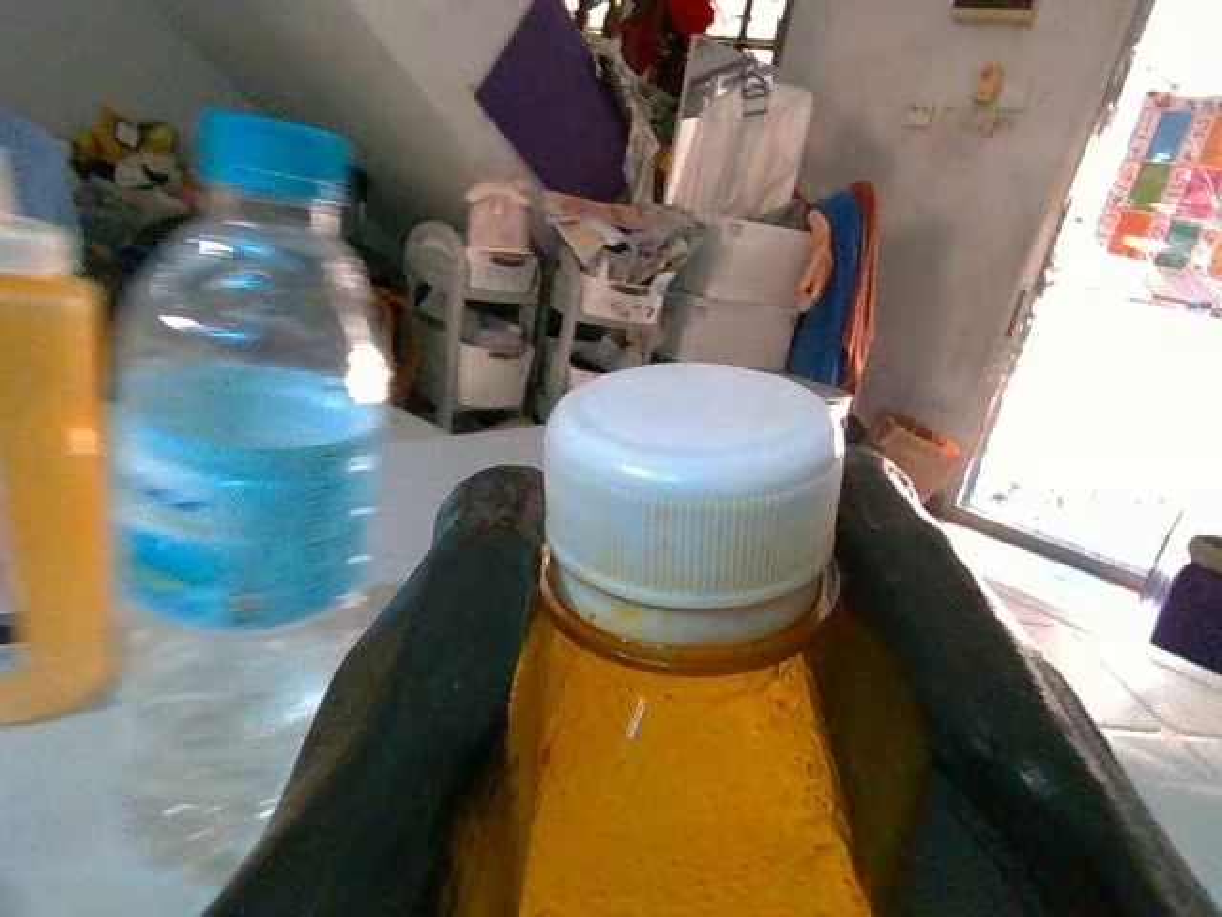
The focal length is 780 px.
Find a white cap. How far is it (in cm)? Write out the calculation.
Location: (694, 472)
Edges: (548, 504), (837, 504)
Size in pixels = 837 − 548 = 289 px
Real size ≈ 2.4 cm
Depth = focal length × real size / size in pixels = 780 × 2.4 / 289 = 6.5 cm
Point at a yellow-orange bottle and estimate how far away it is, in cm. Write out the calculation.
Location: (58, 660)
Edges: (57, 228), (57, 713)
Size in pixels = 713 − 228 = 485 px
Real size ≈ 16.8 cm
Depth = focal length × real size / size in pixels = 780 × 16.8 / 485 = 27.0 cm
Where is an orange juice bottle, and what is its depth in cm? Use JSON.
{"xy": [663, 788], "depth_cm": 6.8}
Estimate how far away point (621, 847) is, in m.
0.069
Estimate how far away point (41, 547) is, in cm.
25.5
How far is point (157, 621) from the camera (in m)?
0.202
